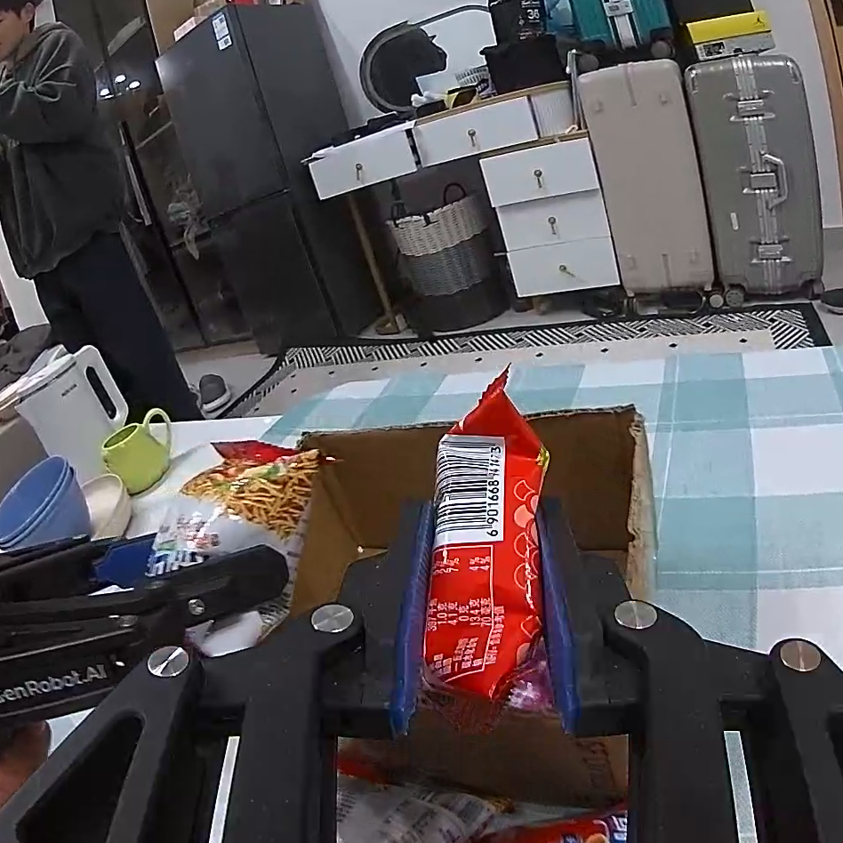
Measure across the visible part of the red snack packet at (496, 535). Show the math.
Physical size ≈ 2.0 cm
Opposite edges: (435, 531), (536, 538)
Size in pixels = √((536 - 435)² + (538 - 531)²) = 101 px
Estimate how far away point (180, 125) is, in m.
2.293
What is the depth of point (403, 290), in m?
2.670
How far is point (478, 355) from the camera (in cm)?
198.8
